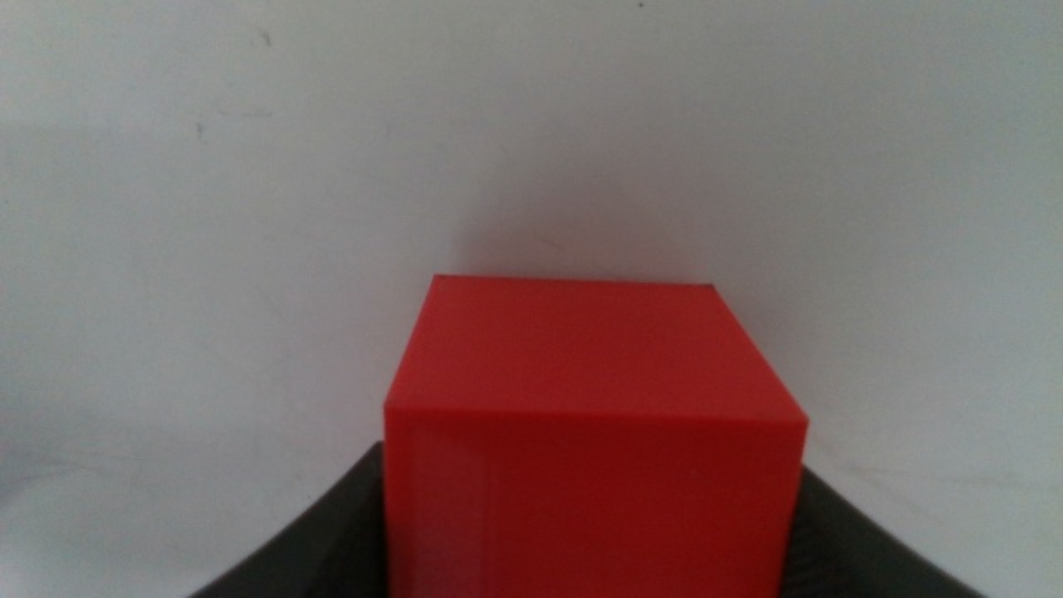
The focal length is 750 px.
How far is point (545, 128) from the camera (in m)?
0.134
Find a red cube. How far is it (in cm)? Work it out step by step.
Position in the image: (590, 441)
Endpoints: (386, 436), (804, 436)
Apparent size = 804 - 386 = 418 px
Physical size ≈ 5.2 cm
Depth = focal length · physical size / apparent size = 750 · 5.2 / 418 = 9.3 cm
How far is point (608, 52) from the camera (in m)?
0.130
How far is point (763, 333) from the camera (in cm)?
14.3
